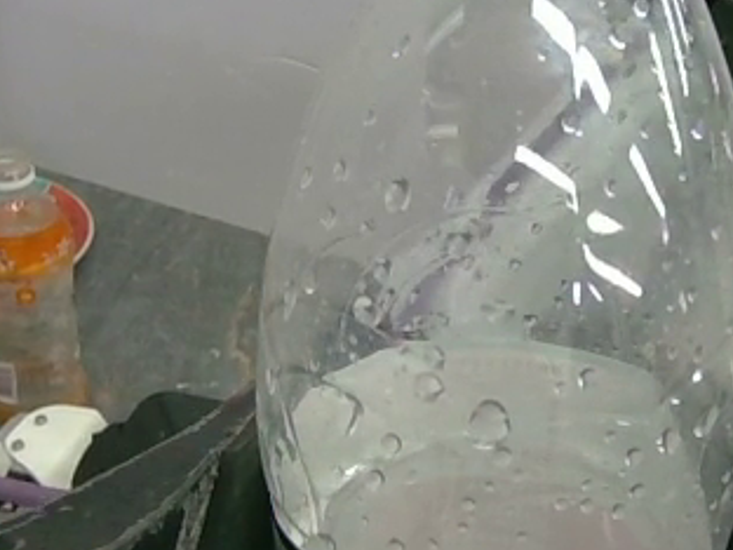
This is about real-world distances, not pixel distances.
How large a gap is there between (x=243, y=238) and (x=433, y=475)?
0.87 metres

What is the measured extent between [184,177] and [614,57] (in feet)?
3.13

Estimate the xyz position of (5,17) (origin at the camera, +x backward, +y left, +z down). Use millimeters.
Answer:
(-984, 361, -262)

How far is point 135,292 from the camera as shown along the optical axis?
85.2cm

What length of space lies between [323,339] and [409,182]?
1.8 centimetres

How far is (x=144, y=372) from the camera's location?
2.521 feet

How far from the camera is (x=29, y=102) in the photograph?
1030 millimetres

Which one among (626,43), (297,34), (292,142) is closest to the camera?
(626,43)

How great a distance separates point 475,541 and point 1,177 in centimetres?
55.9

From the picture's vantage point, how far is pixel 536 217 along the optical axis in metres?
0.08

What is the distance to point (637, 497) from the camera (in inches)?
3.32

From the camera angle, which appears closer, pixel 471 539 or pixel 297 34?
pixel 471 539

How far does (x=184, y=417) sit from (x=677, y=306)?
1.024ft

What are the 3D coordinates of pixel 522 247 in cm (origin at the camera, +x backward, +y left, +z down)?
(-8.2, -1.4, -0.2)

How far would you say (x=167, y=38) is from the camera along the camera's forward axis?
0.93 metres

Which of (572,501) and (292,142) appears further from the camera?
(292,142)

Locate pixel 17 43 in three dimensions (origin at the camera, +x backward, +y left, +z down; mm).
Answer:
(-997, 354, -239)

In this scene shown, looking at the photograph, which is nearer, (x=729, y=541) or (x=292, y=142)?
(x=729, y=541)

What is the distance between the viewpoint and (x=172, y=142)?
0.99m

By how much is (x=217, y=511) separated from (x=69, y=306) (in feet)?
1.92

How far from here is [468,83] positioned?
8.4cm

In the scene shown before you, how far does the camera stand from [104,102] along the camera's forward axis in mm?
996

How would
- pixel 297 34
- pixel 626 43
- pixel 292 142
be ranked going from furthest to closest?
pixel 292 142 > pixel 297 34 > pixel 626 43
